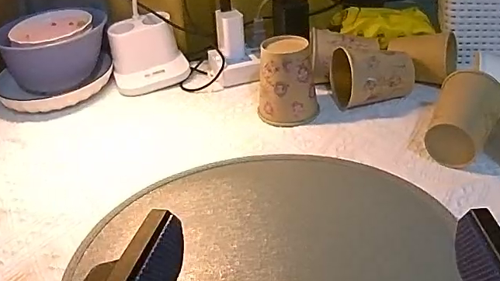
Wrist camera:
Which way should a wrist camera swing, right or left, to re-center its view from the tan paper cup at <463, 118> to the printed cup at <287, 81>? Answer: left
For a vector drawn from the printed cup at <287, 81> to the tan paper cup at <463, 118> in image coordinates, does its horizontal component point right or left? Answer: right
